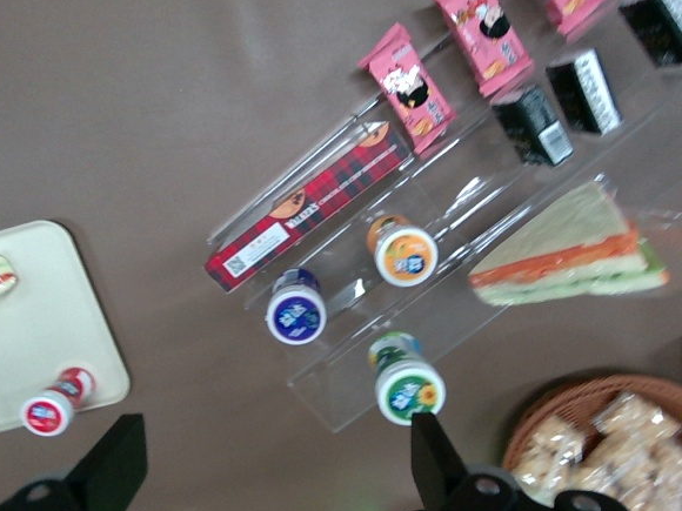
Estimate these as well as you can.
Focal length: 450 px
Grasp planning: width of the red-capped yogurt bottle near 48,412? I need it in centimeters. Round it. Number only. 5
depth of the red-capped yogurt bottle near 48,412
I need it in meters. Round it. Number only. 0.55
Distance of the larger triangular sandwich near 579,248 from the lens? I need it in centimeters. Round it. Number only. 35
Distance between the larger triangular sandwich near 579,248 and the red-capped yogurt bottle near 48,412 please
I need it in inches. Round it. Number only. 24
